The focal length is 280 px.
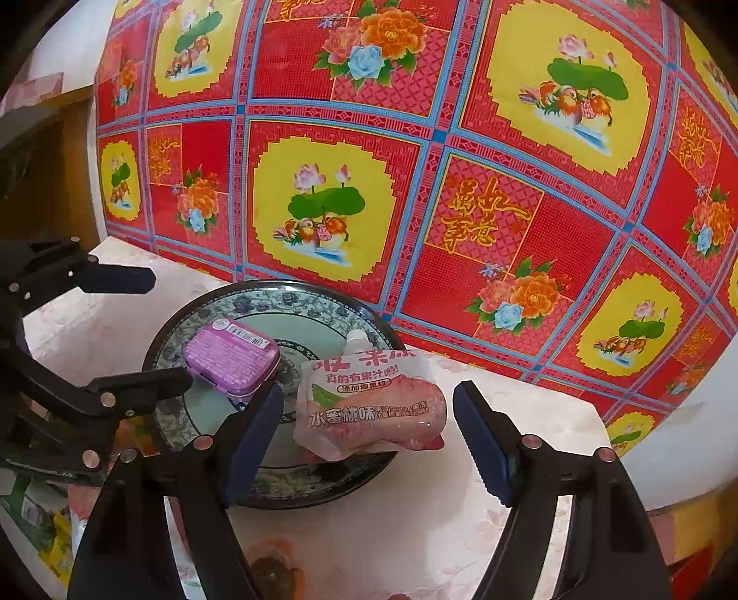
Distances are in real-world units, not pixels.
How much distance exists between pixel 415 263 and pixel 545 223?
9.8 cm

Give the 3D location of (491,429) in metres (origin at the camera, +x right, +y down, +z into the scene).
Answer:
(0.040, 0.039, 0.080)

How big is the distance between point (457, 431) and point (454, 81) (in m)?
0.218

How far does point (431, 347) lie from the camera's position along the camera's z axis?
240 millimetres

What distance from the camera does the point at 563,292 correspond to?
0.177 meters

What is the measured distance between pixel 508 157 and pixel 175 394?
22.7cm

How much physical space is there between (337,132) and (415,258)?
0.340 feet

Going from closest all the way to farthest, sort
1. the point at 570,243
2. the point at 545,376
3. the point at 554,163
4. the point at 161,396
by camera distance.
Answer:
the point at 161,396
the point at 554,163
the point at 570,243
the point at 545,376

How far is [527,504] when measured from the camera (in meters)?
0.048

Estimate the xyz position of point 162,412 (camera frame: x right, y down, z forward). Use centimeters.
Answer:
(-11.7, 5.8, 12.1)

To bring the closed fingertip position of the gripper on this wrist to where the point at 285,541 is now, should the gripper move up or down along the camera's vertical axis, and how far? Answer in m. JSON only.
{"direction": "down", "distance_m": 0.075}

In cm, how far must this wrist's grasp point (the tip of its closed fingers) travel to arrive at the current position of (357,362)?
2.3

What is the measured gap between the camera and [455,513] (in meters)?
0.122

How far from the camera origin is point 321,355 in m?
0.194

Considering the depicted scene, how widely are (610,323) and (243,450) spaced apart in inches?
10.38

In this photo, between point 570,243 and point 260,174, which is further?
point 260,174

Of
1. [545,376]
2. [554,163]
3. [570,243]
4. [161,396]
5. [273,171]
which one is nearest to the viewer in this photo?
[161,396]

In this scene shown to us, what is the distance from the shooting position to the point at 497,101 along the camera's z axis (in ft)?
0.395

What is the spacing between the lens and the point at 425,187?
0.547ft

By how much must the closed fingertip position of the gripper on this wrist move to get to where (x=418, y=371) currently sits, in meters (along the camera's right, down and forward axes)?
(0.024, -0.005, 0.012)

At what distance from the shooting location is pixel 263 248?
0.229 meters

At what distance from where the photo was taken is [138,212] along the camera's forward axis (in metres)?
0.243

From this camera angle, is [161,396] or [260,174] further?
[260,174]

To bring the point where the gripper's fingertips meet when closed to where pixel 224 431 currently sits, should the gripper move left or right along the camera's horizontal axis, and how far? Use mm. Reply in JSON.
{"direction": "left", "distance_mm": 47}

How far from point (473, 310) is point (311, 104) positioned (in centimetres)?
19.1

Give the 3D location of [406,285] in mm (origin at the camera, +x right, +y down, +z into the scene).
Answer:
(28, -19, 213)

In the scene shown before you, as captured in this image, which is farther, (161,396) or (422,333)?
(422,333)
